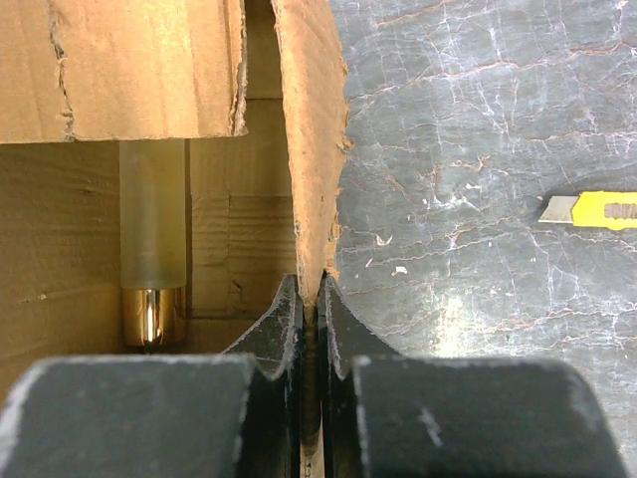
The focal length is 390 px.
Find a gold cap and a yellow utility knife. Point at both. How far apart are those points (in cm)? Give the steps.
Gold cap: pixel (153, 313), depth ≈ 27.3 cm
Yellow utility knife: pixel (600, 208), depth ≈ 24.9 cm
Gap in the image plane ≈ 30.7 cm
Depth gap = 27.3 - 24.9 = 2.4 cm
Straight-line distance = √(gap in the image plane² + depth gap²) = √(30.7² + 2.4²) = 30.8 cm
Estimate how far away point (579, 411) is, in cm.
3.2
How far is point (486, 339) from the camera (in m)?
0.269
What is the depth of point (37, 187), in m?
0.198
